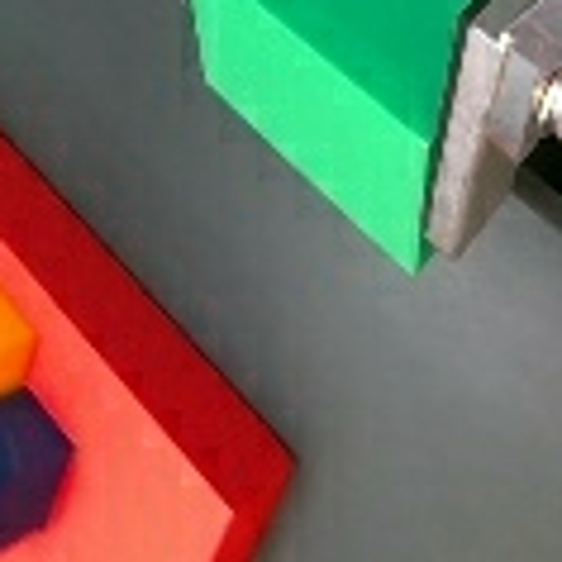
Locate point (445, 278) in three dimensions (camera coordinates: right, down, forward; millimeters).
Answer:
(60, -1, 272)

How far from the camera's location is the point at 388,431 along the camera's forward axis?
0.287 m

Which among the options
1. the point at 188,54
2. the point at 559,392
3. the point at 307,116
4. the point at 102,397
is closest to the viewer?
the point at 307,116

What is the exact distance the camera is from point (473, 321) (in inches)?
10.60

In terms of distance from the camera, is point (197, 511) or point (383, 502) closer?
point (197, 511)

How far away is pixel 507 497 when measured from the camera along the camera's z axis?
26.9cm

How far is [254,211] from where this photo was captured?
305mm

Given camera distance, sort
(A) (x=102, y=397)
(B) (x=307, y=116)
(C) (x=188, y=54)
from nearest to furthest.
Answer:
(B) (x=307, y=116) < (A) (x=102, y=397) < (C) (x=188, y=54)

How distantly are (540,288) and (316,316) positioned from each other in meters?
0.085

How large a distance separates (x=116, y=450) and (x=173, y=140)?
0.335 feet

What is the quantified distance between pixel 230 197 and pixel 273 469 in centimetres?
8.4

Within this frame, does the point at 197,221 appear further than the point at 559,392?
Yes

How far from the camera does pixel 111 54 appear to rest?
0.331 m

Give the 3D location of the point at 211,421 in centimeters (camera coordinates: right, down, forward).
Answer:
(-2.7, 4.0, 29.0)

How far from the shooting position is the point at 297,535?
12.15 inches

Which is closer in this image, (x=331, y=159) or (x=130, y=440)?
(x=331, y=159)

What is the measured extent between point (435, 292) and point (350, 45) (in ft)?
0.474

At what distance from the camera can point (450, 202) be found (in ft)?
0.433

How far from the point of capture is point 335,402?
0.971ft

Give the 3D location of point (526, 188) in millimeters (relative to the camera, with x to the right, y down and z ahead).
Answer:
(70, -20, 211)

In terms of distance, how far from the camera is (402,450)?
0.285 metres

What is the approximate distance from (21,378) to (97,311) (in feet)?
0.115

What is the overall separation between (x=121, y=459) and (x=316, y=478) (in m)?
0.078
